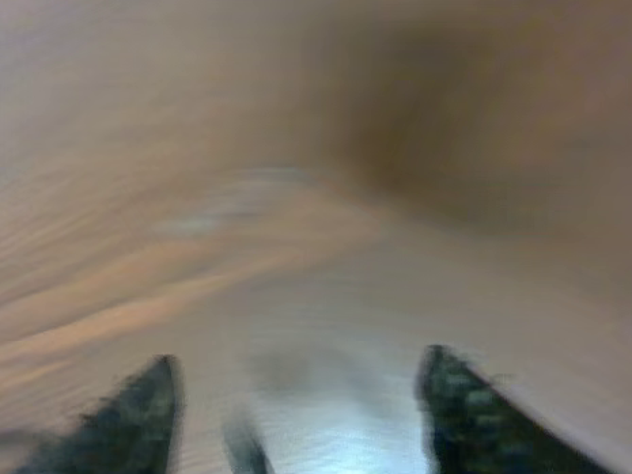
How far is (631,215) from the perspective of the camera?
0.614 ft

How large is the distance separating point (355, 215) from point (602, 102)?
0.378 ft

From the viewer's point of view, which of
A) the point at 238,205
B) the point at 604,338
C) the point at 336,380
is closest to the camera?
the point at 604,338

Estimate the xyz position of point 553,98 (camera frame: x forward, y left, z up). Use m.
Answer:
(0.198, -0.104, 0.061)

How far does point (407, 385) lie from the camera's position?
0.205 meters

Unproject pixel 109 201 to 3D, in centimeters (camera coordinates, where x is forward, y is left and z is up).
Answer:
(25.8, 12.4, 2.1)

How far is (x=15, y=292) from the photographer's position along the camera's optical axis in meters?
0.271

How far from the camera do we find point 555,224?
19.4 centimetres

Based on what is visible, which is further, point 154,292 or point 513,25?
point 154,292

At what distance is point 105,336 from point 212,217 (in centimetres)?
9.7

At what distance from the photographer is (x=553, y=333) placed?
0.191m

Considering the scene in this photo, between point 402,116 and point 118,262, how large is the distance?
0.178m

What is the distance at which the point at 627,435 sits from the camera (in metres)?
0.181

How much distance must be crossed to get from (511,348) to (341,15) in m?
0.181

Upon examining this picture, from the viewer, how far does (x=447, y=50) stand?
0.212 meters

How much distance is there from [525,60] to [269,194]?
5.29 inches

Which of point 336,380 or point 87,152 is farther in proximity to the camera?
point 87,152

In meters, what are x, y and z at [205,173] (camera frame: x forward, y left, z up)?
(0.241, 0.061, 0.035)

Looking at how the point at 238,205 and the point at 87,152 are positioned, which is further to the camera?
the point at 87,152

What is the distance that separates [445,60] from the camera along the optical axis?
0.696 ft

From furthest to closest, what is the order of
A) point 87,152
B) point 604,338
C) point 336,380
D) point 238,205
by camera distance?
point 87,152, point 238,205, point 336,380, point 604,338

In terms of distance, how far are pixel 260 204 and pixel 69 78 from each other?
16.1 cm

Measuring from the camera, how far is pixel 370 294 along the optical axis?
21.2 centimetres
